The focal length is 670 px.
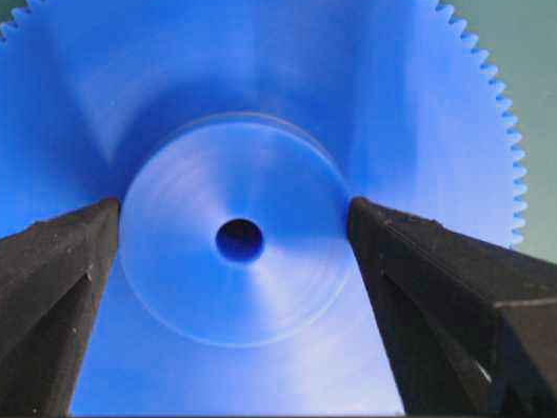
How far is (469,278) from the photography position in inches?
4.14

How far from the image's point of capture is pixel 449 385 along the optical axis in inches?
4.98

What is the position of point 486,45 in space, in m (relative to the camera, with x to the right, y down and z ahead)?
(0.061, -0.048, 0.196)

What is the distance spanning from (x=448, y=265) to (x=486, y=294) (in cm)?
1.4

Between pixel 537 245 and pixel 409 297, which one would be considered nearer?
pixel 409 297

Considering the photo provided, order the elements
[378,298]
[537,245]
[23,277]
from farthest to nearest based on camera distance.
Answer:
[537,245] → [378,298] → [23,277]

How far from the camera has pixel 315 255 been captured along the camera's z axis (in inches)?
7.00

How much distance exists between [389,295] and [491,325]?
0.172 feet

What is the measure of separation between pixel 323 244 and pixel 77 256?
6.7 centimetres

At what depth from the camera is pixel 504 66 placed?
0.199 m

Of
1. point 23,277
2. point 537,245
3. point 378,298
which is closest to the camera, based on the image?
point 23,277

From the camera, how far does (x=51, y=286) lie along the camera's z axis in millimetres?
122

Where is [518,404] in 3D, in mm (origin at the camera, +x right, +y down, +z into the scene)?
(31, 26, 89)

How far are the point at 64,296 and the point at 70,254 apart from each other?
0.015m

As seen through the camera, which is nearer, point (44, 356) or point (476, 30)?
point (44, 356)

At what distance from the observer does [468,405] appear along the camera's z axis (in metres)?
0.122

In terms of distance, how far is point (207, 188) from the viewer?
0.170 m

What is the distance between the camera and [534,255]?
220mm

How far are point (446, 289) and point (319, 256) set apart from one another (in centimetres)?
7.1

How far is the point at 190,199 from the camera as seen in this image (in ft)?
0.558

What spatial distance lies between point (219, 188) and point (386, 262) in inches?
1.91

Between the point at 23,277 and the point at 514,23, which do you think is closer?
the point at 23,277

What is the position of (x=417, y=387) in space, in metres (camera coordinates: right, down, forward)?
(0.027, 0.034, 0.130)
